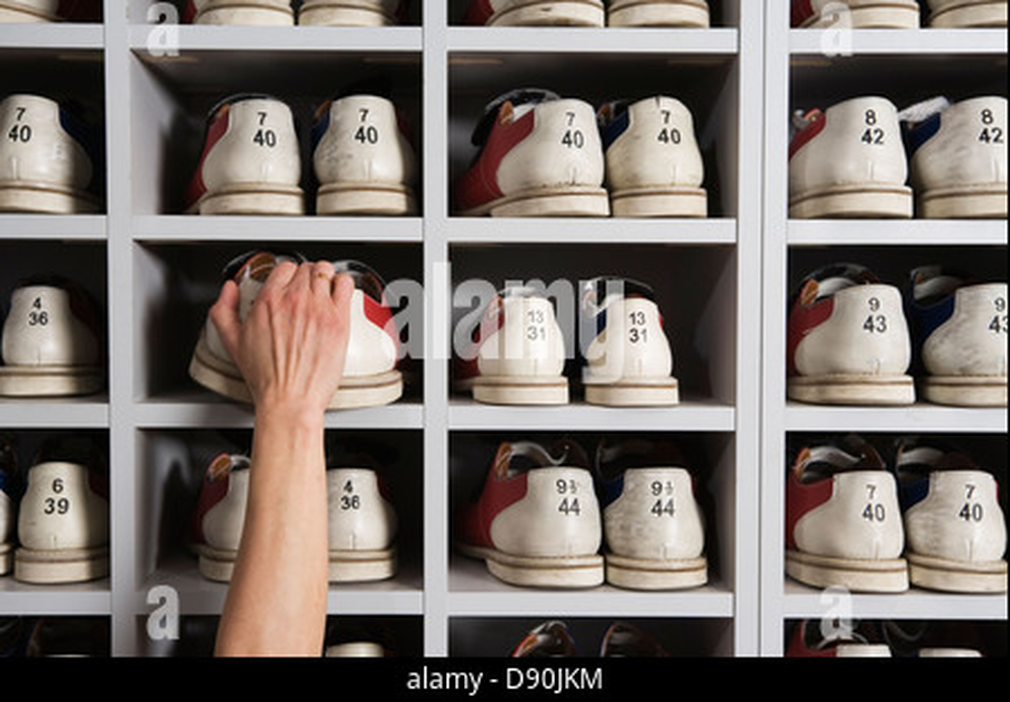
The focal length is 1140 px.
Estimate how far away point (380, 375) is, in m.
0.910
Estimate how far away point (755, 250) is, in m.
0.909
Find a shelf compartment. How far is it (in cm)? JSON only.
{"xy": [268, 39], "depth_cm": 90.4}
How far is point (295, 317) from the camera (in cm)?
86.0
